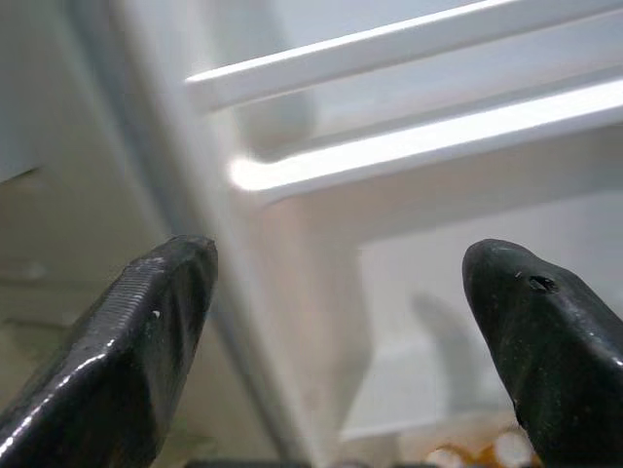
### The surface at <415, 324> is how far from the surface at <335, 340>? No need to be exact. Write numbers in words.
seven centimetres

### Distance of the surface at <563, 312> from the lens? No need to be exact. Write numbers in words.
six centimetres

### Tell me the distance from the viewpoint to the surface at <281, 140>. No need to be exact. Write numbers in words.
nineteen centimetres

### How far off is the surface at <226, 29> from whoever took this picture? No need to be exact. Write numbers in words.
nineteen centimetres

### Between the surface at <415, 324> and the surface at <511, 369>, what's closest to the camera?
the surface at <511, 369>

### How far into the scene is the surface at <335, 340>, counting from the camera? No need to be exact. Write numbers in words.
thirty centimetres

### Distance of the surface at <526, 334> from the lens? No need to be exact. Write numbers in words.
seven centimetres

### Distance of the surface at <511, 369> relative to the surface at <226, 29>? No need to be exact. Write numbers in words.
nineteen centimetres

